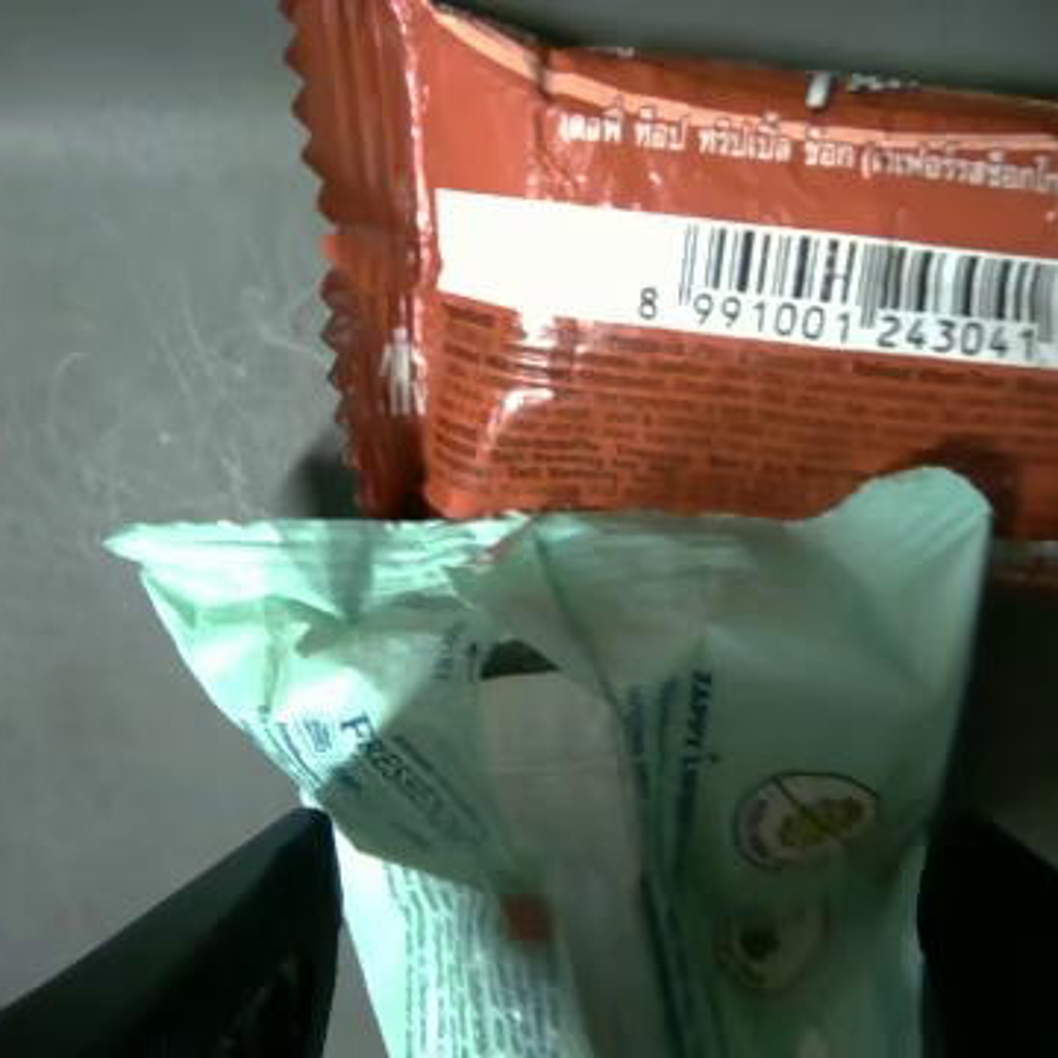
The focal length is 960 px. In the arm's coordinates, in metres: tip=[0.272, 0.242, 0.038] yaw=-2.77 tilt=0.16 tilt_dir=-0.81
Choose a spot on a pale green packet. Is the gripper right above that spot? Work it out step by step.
Pale green packet: at (686, 783)
Where the gripper would land: (615, 869)
Error right in the image: about 0.006 m
Error up in the image: about 0.019 m
Image right, in the arm's axes = (cos(yaw), sin(yaw)) = (cos(-2.77), sin(-2.77)) = (-0.932, -0.363)
Image up, in the arm's axes = (-sin(yaw), cos(yaw)) = (0.363, -0.932)
Move = error right * image right + error up * image up = 0.006 * (-0.932, -0.363) + 0.019 * (0.363, -0.932) = (0.001, -0.020) m
Target = tip + move = (0.272, 0.242) + (0.001, -0.020) = (0.273, 0.222) m
Length of the move = sqrt(0.001^2 + (-0.020)^2) = 0.02002 m
Lined up (within 0.02 m)? 0.02002 >= 0.02, so no
